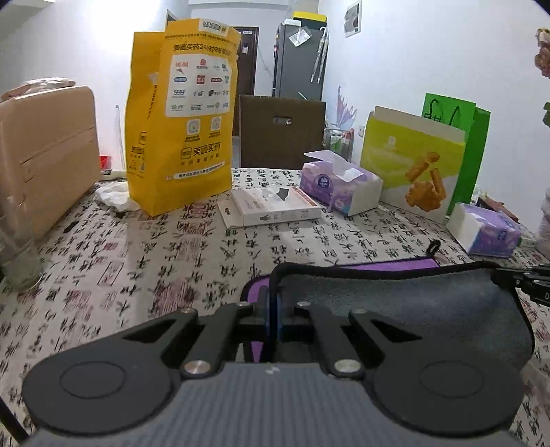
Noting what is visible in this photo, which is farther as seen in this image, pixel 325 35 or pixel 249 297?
pixel 325 35

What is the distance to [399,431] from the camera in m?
0.034

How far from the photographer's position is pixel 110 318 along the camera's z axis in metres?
0.211

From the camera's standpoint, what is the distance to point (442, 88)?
877 millimetres

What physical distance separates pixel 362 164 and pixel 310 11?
11.734 feet

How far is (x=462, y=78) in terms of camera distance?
2.395ft

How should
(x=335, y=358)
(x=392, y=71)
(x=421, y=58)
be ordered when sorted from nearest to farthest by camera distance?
(x=335, y=358), (x=421, y=58), (x=392, y=71)

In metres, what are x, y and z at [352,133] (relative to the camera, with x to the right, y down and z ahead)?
(0.658, -0.800, 1.964)

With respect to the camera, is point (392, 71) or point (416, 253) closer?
point (416, 253)

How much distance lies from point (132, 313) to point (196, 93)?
0.972ft

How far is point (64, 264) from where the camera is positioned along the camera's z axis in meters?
0.261

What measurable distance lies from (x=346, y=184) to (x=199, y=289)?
0.958ft

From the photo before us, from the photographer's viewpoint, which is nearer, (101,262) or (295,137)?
(101,262)

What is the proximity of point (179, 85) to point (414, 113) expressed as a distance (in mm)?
1297

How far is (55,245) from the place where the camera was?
29.1cm

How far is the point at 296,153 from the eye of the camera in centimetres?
118.5

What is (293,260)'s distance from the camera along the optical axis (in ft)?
1.064

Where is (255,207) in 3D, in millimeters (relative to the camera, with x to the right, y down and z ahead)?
(-29, -34, 394)

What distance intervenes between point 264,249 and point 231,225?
72 mm

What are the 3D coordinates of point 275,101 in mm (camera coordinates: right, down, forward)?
(6, -578, 1061)

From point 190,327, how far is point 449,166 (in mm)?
513

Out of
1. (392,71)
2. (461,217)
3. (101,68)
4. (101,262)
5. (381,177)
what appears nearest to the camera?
(101,262)

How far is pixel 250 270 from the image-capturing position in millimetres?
301
